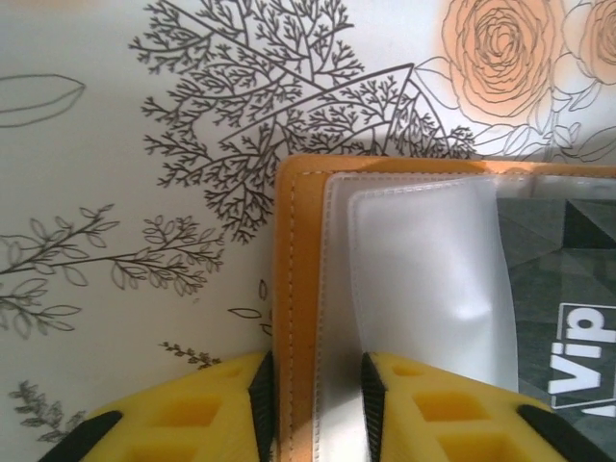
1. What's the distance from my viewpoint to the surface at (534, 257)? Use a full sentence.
The surface at (534, 257) has a depth from the camera of 10.6 cm.
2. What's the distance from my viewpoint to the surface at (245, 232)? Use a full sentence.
The surface at (245, 232) has a depth from the camera of 8.5 cm.
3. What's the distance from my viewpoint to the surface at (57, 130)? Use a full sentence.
The surface at (57, 130) has a depth from the camera of 7.0 cm.
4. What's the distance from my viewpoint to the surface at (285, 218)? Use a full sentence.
The surface at (285, 218) has a depth from the camera of 8.4 cm.
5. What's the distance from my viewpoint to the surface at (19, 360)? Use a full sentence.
The surface at (19, 360) has a depth from the camera of 7.5 cm.
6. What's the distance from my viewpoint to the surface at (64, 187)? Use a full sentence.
The surface at (64, 187) has a depth from the camera of 7.2 cm.
